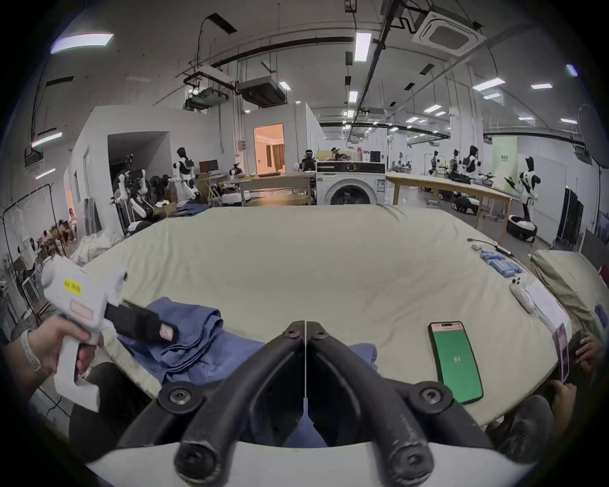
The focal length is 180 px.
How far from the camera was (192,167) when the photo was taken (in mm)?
3263

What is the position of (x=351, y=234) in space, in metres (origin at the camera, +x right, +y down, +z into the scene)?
(0.171, -0.035, 0.647)

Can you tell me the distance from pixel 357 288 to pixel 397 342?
0.503ft

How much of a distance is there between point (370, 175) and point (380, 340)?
1.38 m

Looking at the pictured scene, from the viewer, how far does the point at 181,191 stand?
3421 mm

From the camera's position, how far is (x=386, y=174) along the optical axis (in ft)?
4.59

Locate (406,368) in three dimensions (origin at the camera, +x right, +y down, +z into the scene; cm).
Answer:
(14.9, 18.4, 19.6)

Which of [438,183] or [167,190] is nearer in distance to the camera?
[438,183]

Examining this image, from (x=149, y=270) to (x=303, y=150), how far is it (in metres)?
5.66

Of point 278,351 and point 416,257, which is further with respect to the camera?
point 416,257

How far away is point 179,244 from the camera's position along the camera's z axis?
0.62 meters

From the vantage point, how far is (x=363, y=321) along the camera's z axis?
0.29 meters

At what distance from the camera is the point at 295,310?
328 millimetres

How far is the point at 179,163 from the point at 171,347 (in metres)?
4.10

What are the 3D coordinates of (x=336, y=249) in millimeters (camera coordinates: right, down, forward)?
(96, 17, 545)

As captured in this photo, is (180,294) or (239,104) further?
(239,104)

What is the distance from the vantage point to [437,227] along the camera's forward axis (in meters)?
0.69

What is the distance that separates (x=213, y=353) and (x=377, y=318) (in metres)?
0.28

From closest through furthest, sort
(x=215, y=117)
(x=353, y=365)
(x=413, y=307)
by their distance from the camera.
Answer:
(x=353, y=365)
(x=413, y=307)
(x=215, y=117)

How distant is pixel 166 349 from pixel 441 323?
465mm

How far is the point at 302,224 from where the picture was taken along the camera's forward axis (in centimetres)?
77.2

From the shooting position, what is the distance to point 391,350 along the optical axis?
231 millimetres

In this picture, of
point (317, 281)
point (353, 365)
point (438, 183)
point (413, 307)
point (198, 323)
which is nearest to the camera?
point (353, 365)
